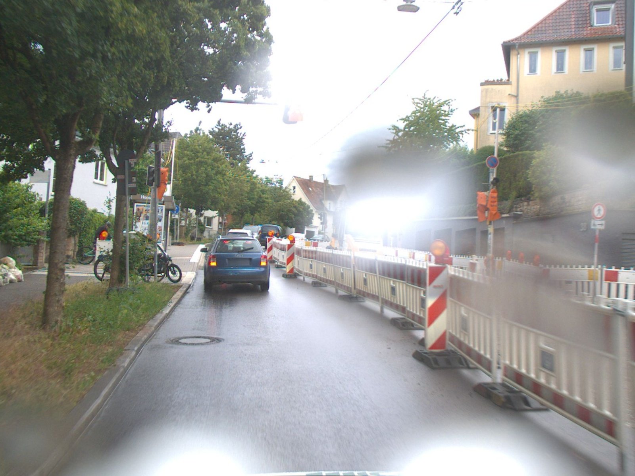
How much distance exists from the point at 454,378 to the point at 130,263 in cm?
764

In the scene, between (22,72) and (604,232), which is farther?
(604,232)

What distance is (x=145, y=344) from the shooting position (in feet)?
28.2

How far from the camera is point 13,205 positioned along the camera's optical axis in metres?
17.5

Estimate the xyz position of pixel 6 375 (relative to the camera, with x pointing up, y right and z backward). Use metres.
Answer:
(-1.19, -2.83, -5.87)

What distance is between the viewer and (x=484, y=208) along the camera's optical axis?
2168 centimetres

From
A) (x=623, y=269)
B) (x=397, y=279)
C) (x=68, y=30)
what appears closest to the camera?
(x=68, y=30)

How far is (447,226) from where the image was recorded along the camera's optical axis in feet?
97.0

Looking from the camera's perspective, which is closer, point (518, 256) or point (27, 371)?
point (27, 371)

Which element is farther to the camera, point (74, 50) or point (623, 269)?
point (623, 269)

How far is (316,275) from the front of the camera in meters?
19.9

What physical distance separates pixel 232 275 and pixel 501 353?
1019cm

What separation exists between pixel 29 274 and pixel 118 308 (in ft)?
32.2

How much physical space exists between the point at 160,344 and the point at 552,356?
5.36m

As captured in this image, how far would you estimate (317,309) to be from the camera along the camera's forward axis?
1299 cm

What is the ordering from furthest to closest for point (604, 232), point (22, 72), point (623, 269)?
point (604, 232) > point (623, 269) > point (22, 72)

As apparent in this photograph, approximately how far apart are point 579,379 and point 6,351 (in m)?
5.50

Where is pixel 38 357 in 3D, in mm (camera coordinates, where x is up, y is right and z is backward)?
(-1175, -2866, -6623)

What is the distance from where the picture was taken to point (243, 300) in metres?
15.1

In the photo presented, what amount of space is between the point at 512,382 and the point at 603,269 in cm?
1172

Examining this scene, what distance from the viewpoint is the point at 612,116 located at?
18637 millimetres

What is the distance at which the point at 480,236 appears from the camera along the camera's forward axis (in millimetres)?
26001

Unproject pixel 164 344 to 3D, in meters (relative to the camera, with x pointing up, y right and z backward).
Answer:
(-1.40, -2.11, -8.89)
